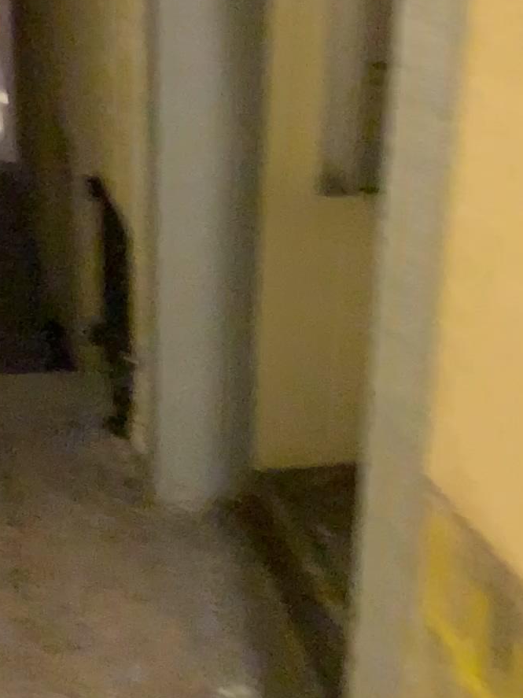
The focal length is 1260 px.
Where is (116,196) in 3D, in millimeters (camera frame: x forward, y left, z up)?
(3358, 391, 411)

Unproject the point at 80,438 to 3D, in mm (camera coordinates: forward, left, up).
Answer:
(3710, 533, -263)

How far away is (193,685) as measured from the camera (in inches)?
108

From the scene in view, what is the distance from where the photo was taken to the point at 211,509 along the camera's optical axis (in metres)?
3.39

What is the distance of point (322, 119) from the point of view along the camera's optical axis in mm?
2969

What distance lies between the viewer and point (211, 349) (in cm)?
327

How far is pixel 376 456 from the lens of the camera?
62.9 inches

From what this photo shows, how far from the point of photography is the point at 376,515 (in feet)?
5.33

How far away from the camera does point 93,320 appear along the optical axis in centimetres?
417

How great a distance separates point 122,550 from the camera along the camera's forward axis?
3203 millimetres

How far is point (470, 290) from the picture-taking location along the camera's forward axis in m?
1.30

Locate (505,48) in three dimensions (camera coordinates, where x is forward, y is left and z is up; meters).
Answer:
(1.16, -0.23, 0.28)
